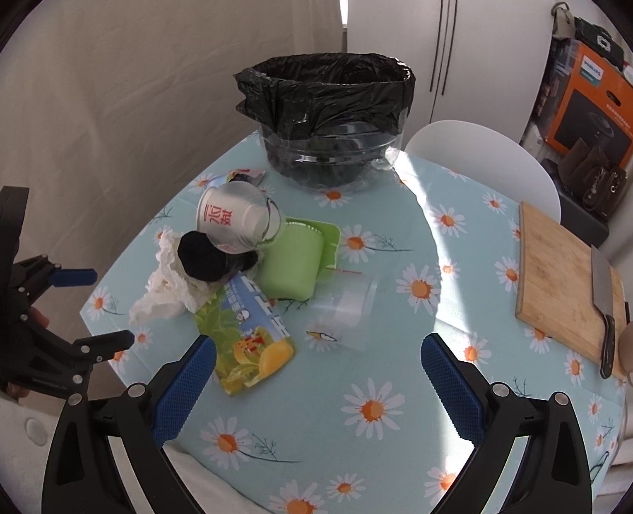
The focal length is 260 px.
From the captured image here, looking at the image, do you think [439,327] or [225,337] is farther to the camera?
[439,327]

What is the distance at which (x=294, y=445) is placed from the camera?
0.665ft

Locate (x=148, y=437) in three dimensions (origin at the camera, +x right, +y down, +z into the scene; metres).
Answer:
(-0.045, 0.047, 0.044)

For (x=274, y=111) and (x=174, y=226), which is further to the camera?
(x=174, y=226)

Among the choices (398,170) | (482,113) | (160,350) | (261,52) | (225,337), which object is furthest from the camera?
(482,113)

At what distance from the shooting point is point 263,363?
0.233 m

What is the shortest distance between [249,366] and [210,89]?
71.1cm

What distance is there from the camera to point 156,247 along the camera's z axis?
354mm

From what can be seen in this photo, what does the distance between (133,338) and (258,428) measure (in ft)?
0.501

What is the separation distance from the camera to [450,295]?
28.7 cm

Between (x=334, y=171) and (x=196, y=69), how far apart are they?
1.754 ft

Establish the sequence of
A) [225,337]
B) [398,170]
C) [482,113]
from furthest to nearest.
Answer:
1. [482,113]
2. [398,170]
3. [225,337]

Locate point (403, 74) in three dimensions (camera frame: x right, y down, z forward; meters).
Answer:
(0.128, -0.271, 0.291)

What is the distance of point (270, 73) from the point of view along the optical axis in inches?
13.60

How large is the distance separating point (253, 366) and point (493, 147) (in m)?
0.597

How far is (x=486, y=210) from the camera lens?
1.207 ft

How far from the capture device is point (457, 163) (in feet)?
1.515

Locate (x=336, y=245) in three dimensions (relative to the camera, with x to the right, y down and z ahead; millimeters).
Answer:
(24, -14, 296)

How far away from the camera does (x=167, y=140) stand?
20.86 inches

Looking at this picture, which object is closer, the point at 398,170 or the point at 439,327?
the point at 439,327

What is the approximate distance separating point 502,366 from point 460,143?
1.469 ft

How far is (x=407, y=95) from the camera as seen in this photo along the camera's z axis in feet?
0.888

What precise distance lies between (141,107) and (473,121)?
137.0 centimetres
